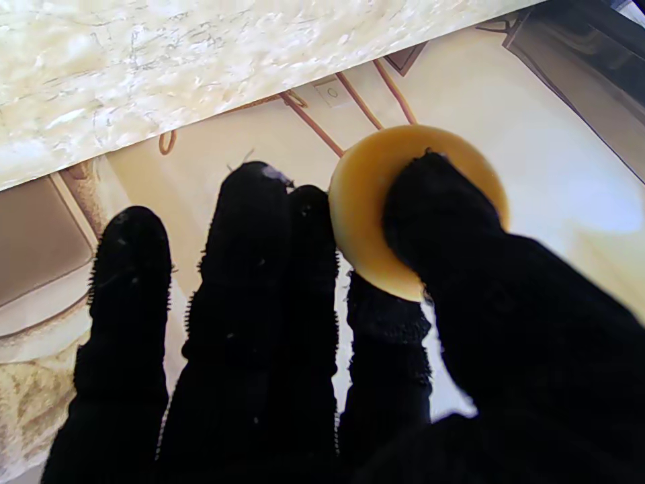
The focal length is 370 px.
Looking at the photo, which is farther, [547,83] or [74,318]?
[547,83]

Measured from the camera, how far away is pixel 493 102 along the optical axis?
1.800 feet

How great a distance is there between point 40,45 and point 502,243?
250 millimetres

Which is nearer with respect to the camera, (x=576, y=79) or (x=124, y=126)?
(x=124, y=126)

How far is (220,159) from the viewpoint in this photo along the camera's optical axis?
36.0 centimetres

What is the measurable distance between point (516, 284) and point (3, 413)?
0.286 metres

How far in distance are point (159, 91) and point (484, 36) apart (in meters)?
0.549

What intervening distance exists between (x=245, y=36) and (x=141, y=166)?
0.475 feet

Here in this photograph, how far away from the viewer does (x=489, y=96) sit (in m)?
0.552

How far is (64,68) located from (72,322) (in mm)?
168

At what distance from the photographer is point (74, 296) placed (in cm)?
25.3

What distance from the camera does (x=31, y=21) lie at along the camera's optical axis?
0.578 feet

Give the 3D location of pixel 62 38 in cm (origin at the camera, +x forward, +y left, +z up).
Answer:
(19.5, 14.7, 11.5)

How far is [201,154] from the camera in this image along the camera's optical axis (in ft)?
1.156

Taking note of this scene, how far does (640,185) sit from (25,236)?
0.749 metres

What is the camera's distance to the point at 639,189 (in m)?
0.554

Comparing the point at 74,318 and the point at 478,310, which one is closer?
the point at 478,310

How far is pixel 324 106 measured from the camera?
46.0 cm

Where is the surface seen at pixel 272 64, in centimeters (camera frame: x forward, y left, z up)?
(34.8, 4.8, 17.1)

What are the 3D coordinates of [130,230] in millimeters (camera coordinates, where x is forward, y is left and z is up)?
(92, 50, 3)

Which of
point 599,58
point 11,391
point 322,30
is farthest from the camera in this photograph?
point 599,58

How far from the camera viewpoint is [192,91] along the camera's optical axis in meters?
0.312

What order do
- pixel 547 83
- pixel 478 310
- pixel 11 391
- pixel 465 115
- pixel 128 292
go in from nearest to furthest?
pixel 478 310 → pixel 128 292 → pixel 11 391 → pixel 465 115 → pixel 547 83
